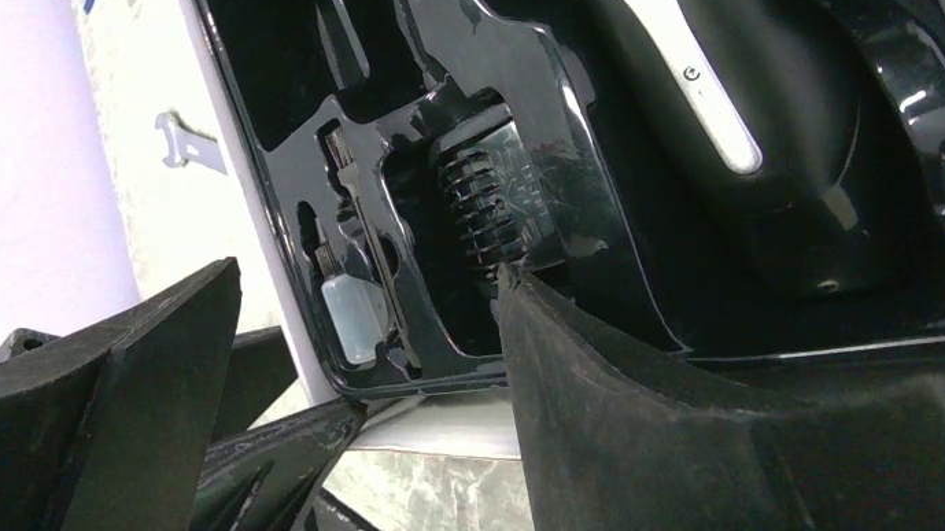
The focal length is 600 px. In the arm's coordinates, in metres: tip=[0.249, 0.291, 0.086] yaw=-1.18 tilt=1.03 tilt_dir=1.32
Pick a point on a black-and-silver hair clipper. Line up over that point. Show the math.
Black-and-silver hair clipper: at (675, 51)
Spot straight below the gripper: (463, 242)
Offset right in the image ≈ 0.056 m
Offset up in the image ≈ 0.056 m
Image right, in the arm's axes = (cos(yaw), sin(yaw)) = (cos(-1.18), sin(-1.18)) = (0.381, -0.925)
Image up, in the arm's axes = (-sin(yaw), cos(yaw)) = (0.925, 0.381)
Move = offset right × image right + offset up × image up = 0.056 × (0.381, -0.925) + 0.056 × (0.925, 0.381) = (0.073, -0.030) m
Goal = tip + move = (0.249, 0.291) + (0.073, -0.030) = (0.322, 0.261) m
Length of the move = √(0.073² + (-0.030)²) = 0.079 m
Lined up to begin with (within 0.02 m)? 0.079 ≥ 0.02, so no
